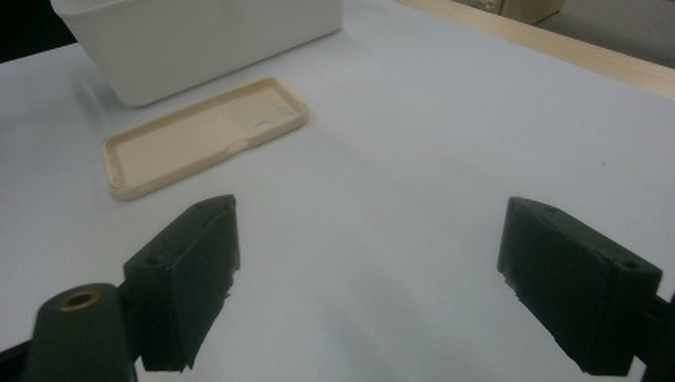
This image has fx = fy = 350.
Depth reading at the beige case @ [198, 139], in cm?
29.3
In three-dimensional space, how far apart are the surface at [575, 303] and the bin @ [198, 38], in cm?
35.1
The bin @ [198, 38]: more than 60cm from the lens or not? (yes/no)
no
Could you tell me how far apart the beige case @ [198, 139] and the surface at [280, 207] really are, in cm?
11.0
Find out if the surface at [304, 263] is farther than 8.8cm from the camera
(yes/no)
yes
